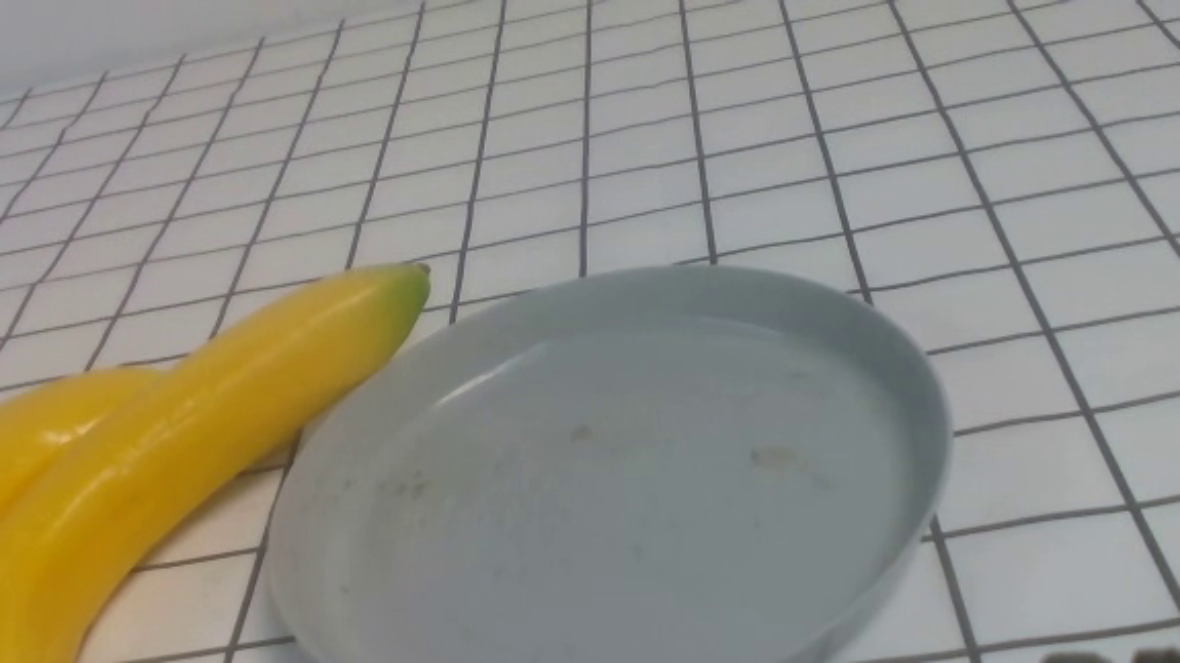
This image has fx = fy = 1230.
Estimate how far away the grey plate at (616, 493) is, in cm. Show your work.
Physical size ≈ 17.8 cm
Edges: (289, 628), (938, 388)
Size in pixels = √((938 - 289)² + (628 - 388)²) = 692 px
Distance = focal length · physical size / size in pixels = 1230 · 17.8 / 692 = 31.6 cm
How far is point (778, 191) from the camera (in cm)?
46.1
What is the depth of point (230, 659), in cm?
32.7
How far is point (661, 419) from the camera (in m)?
0.365
